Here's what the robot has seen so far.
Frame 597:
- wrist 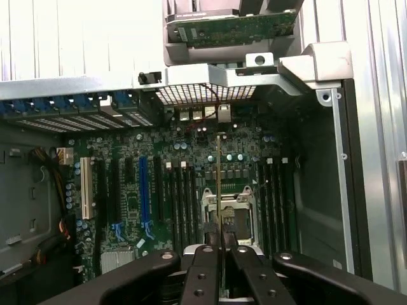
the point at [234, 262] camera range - 4 in
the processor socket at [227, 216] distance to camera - 14 in
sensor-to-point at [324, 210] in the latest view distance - 10 in
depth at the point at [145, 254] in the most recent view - 14 in
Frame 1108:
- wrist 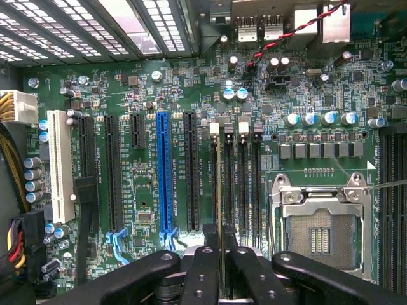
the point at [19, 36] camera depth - 6 in
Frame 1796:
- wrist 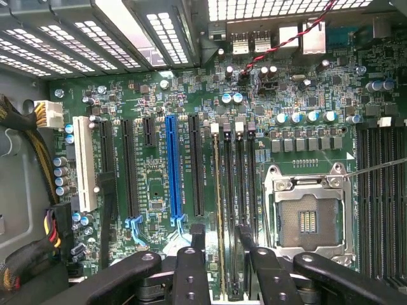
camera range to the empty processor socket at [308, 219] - 9 in
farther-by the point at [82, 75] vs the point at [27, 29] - 4 in
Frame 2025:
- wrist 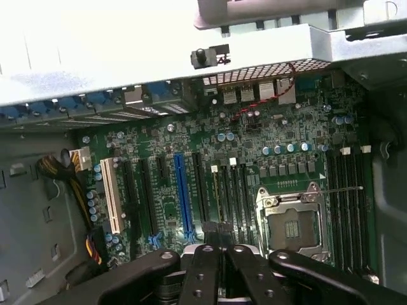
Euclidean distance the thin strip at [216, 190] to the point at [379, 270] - 8 in
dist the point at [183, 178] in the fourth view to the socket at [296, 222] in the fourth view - 5 in
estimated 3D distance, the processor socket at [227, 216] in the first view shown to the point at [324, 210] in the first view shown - 5 in
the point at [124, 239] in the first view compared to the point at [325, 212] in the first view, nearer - the point at [325, 212] in the first view
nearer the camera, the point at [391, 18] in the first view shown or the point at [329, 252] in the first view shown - the point at [329, 252] in the first view shown
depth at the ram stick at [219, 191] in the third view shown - 9 in
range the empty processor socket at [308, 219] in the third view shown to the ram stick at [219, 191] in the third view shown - 3 in
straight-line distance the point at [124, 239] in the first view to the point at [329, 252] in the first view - 10 in
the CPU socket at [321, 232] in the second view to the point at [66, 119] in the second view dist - 8 in
